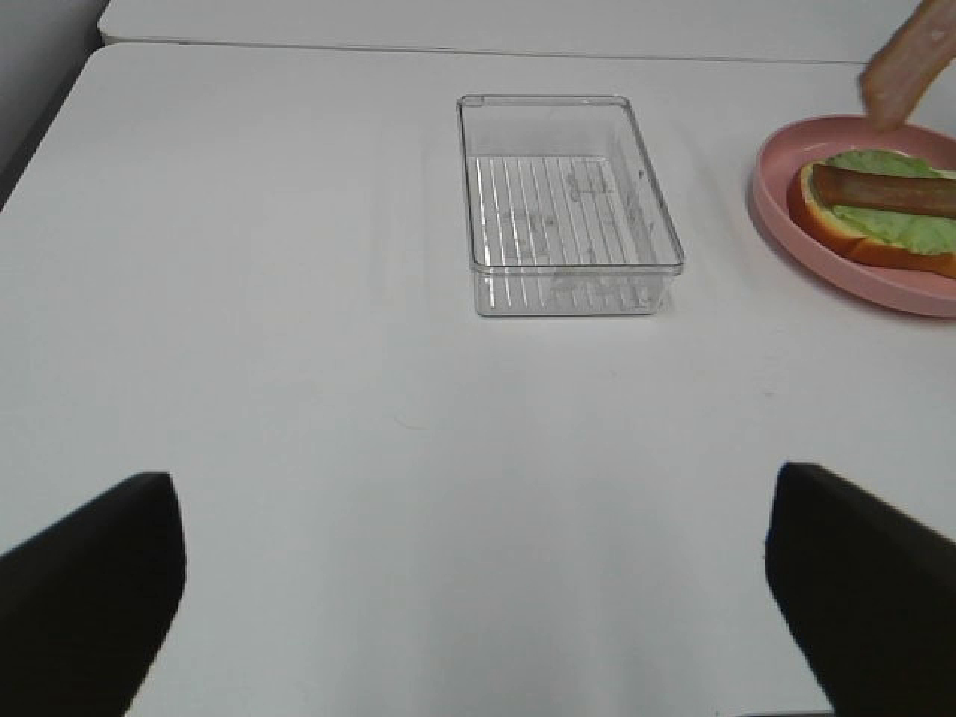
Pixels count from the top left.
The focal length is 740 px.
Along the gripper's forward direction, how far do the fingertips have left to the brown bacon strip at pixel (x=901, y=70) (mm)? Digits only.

355

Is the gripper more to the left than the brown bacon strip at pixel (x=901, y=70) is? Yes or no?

yes

